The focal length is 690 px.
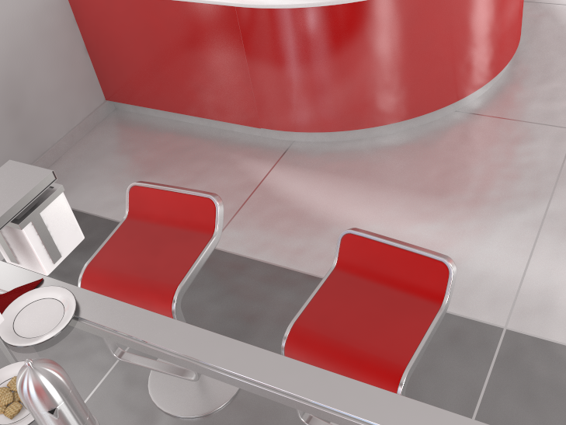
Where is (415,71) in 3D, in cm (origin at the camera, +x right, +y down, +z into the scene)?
(73, -77, 375)

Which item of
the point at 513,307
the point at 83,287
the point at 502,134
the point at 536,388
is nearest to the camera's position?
the point at 83,287

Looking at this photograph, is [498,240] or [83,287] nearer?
[83,287]

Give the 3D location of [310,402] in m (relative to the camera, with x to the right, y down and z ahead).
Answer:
(0.06, 0.44, 1.59)

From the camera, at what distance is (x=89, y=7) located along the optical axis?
4.13 metres

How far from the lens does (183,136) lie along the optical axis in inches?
171

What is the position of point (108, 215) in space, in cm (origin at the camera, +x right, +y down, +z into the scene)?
(-97, 2, 385)

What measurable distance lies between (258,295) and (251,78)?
1317 mm

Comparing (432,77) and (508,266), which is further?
(432,77)

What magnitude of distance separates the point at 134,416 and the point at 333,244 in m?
1.90

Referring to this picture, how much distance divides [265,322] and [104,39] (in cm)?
219

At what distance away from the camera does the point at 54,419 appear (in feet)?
4.88

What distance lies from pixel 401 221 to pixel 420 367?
2.93 ft

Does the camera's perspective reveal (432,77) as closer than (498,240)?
No

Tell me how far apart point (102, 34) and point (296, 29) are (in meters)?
1.35

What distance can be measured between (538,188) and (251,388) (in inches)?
93.1

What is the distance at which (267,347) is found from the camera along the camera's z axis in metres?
2.99

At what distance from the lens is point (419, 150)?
3.87 meters

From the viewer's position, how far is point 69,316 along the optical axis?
74.5 inches

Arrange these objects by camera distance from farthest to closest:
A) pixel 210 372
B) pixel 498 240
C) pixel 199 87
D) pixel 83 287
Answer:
pixel 199 87
pixel 498 240
pixel 83 287
pixel 210 372

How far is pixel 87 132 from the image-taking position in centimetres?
452

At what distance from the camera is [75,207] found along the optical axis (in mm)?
3946

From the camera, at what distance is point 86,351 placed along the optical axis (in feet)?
5.93
